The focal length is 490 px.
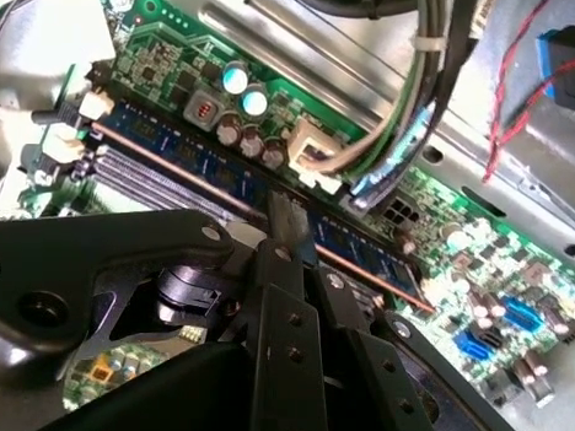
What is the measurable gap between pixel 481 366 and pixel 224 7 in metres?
0.204

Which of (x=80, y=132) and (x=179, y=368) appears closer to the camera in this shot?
(x=179, y=368)

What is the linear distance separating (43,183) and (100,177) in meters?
0.025

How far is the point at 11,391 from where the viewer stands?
0.063 metres

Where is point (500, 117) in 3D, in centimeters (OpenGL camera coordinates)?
(8.2, 3.8, -19.5)

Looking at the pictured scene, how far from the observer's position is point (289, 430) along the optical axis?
6.5cm

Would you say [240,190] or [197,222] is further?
[240,190]

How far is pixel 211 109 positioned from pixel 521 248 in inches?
5.59

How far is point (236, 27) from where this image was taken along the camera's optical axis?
16.8 centimetres

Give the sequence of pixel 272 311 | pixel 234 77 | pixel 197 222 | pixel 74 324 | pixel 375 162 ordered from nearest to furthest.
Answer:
pixel 74 324 < pixel 272 311 < pixel 197 222 < pixel 375 162 < pixel 234 77

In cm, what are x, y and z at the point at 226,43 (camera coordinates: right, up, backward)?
(-2.1, 5.8, -16.5)

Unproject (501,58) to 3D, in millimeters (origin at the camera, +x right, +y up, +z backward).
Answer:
(78, 57, -184)

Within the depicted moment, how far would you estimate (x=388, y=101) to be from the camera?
18.7 cm

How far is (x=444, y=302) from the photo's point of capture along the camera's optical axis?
0.224m

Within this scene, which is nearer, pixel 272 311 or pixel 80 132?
pixel 272 311

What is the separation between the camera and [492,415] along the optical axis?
0.101 meters

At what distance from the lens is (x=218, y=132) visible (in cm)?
16.7

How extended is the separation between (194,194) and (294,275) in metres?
0.081

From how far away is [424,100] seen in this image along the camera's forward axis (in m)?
0.121

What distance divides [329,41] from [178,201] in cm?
8.0

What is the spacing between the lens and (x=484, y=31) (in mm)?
179

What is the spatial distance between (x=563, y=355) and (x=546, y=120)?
0.124 m

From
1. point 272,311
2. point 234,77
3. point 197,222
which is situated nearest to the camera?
point 272,311
